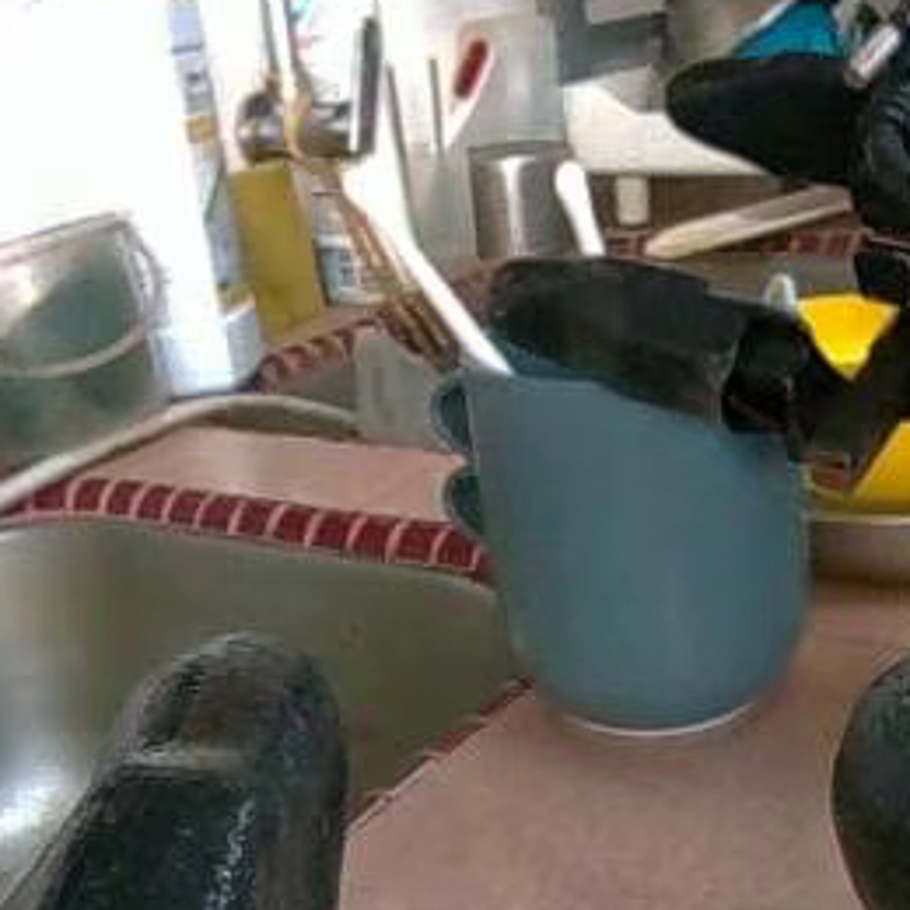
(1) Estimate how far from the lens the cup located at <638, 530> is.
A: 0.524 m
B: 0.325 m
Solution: B
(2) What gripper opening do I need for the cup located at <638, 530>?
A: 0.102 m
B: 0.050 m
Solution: A
